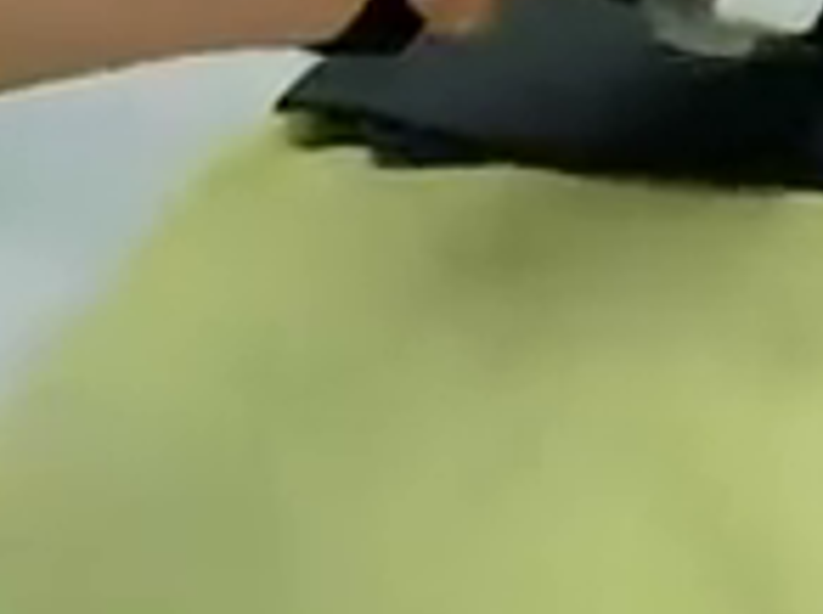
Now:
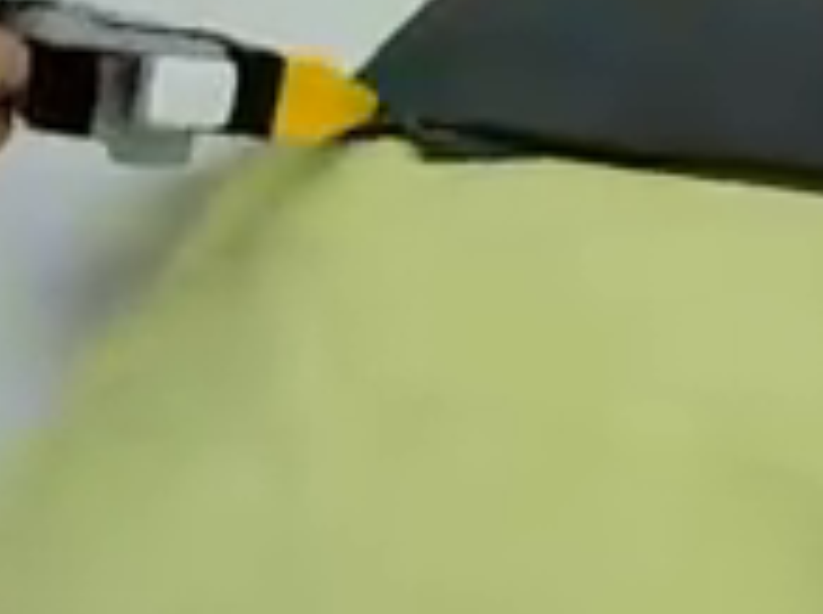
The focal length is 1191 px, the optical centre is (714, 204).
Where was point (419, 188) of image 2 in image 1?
[379, 193]
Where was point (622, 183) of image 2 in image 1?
[563, 186]
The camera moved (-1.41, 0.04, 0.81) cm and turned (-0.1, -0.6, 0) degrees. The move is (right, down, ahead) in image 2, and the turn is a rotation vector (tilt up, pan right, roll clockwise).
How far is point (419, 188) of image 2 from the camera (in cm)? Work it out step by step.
Same point in image 1: (379, 193)
Lens distortion: too large to triangulate
Depth by eye ≈ 35.8 cm
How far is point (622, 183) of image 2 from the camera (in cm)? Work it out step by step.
Same point in image 1: (563, 186)
Lens distortion: small
Without the rotation = (563, 186) rotated by (0.1, 0.6, 0) degrees = (576, 184)
Disparity in x = 576 - 622 = -46 px
Pixels from centre = 576 - 714 = -138 px
Depth = (focal length * move right - pixels from centre * move ahead) / disparity = (1191 * (-1.41) - (-138) * 0.81) / (-46) = (-1679.31 - (-111.78)) / (-46) = -1567.53 / (-46) = 34.1 cm
